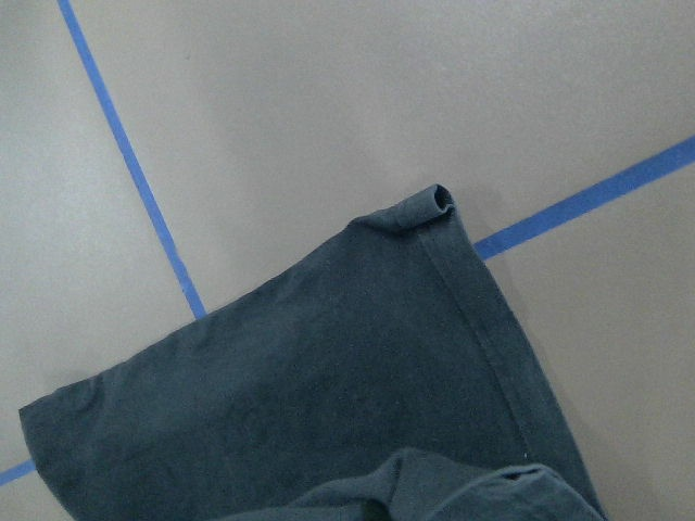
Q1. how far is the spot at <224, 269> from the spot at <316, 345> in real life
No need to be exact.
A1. 8 centimeters

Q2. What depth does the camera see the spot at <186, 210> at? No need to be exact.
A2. 32 centimeters

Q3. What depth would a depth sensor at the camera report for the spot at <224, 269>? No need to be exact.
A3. 31 centimeters

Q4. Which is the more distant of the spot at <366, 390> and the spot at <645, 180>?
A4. The spot at <366, 390>

